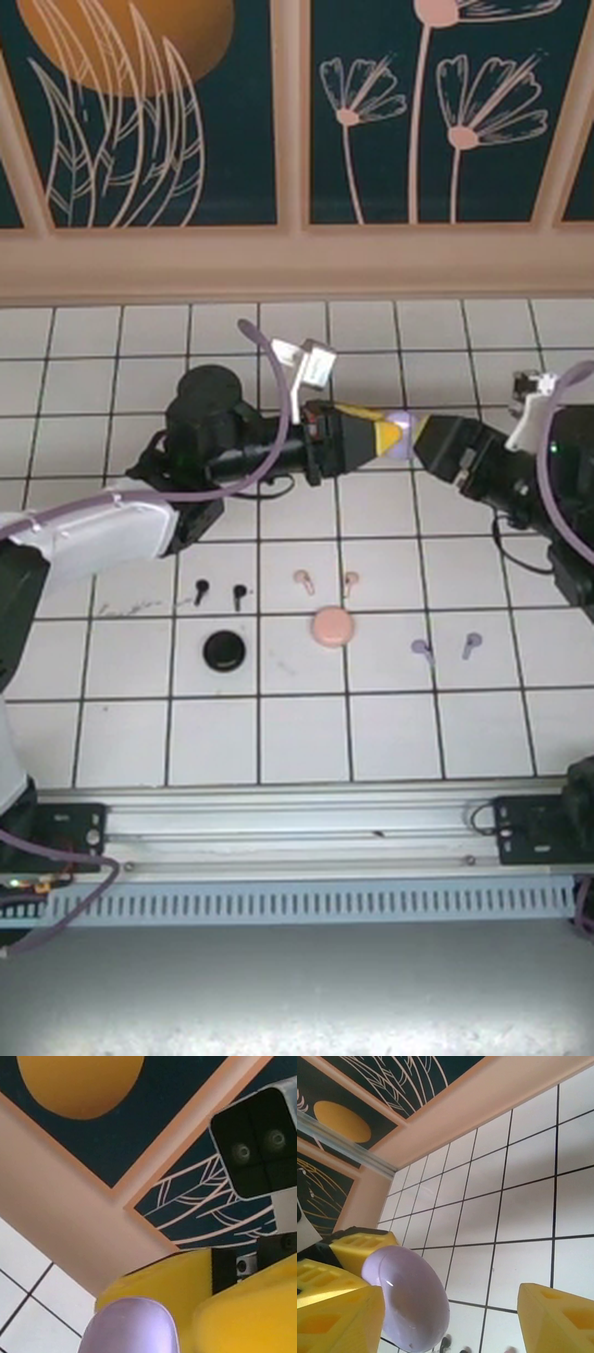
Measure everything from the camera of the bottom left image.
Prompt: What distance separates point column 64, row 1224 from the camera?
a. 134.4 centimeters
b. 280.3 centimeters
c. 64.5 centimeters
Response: c.

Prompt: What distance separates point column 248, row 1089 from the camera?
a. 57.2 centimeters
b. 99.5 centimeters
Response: a.

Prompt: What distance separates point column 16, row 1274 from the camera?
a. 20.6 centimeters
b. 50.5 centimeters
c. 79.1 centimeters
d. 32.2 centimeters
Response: b.

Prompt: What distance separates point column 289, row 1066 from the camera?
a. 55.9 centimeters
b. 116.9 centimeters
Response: a.

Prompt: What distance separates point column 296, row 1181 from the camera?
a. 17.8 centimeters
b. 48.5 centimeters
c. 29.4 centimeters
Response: a.

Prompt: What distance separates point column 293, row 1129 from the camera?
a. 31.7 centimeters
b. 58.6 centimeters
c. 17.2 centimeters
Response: c.

